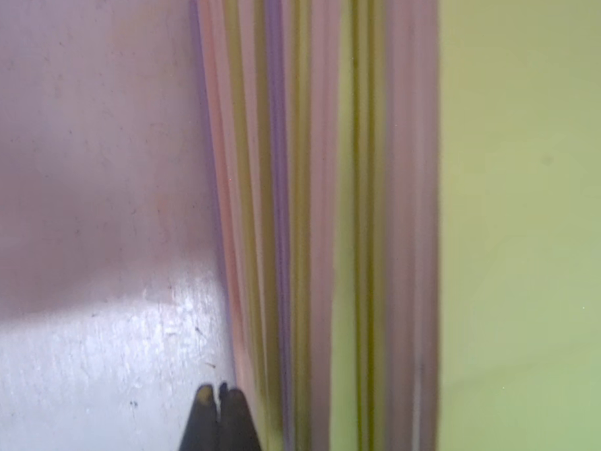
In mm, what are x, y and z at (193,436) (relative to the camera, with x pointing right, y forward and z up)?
(-20, 81, -34)

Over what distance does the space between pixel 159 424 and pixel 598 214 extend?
12.7 cm

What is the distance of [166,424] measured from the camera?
0.145m

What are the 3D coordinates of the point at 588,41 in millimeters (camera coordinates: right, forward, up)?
(39, 68, 24)

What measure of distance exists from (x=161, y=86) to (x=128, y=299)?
6.0cm

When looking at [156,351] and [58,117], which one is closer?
[58,117]

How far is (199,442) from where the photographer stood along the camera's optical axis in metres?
0.080

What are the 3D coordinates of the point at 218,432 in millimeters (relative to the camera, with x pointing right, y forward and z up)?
(-15, 82, -34)

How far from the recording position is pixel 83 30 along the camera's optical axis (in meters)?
0.103

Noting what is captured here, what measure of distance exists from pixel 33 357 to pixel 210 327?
5.3 centimetres

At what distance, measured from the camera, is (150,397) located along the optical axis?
14.0cm

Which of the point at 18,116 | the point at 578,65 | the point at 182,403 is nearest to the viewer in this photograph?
the point at 578,65

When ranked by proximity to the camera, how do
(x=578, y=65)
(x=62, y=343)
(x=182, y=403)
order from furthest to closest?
(x=182, y=403)
(x=62, y=343)
(x=578, y=65)

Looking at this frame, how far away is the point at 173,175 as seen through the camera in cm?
12.4

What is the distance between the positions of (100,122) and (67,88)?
0.040ft

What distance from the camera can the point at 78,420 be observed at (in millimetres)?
133

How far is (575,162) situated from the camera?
0.072 metres

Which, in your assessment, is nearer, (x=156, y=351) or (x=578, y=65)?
(x=578, y=65)

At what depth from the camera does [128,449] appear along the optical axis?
0.142 meters

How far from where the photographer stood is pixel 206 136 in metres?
0.125

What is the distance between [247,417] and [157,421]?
0.235 feet

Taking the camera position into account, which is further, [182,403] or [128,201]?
[182,403]

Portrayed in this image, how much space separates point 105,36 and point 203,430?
9.1 cm
